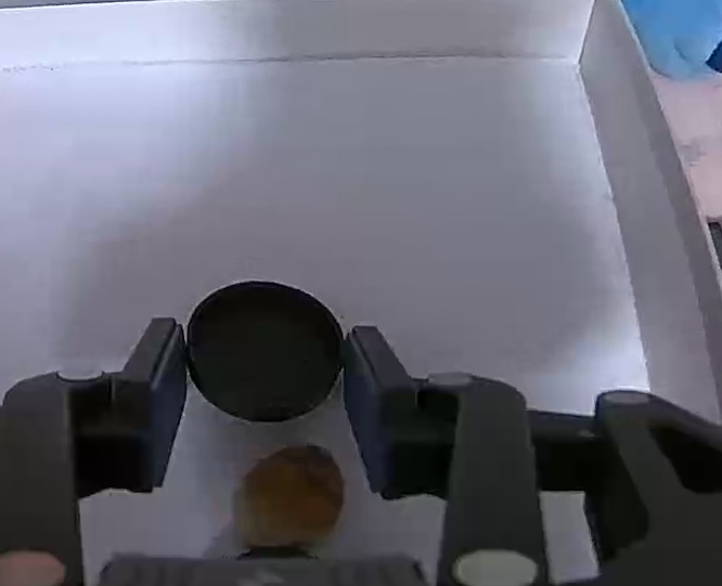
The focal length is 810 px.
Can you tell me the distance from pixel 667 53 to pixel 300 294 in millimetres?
136

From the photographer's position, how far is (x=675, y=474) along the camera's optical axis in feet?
0.243

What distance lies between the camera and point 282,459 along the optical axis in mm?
155

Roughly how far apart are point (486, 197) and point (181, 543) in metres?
0.110

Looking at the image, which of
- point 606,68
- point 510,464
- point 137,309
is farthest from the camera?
point 606,68

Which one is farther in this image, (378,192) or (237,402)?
(378,192)

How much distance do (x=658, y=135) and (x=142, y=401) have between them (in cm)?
13.5

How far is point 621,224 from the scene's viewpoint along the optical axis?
0.637 feet

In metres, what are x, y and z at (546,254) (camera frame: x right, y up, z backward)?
(0.045, 0.009, -0.193)

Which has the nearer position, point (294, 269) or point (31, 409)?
point (31, 409)

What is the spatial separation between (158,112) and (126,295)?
5.8 cm

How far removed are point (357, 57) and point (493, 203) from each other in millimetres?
61

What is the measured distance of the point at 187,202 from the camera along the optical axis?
0.200 meters

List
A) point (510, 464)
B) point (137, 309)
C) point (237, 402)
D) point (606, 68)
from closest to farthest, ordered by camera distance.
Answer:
point (510, 464) → point (237, 402) → point (137, 309) → point (606, 68)

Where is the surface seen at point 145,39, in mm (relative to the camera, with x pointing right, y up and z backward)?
(-61, 72, -217)

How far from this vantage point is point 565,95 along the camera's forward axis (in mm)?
218

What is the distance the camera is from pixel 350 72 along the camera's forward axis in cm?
22.2

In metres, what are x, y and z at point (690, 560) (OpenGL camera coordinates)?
(0.028, -0.023, -0.061)

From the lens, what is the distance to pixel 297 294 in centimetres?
16.1

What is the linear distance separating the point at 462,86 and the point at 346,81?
0.033m

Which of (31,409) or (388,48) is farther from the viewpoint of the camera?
(388,48)

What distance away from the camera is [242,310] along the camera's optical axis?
159 mm

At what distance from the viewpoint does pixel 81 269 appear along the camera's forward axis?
190 mm
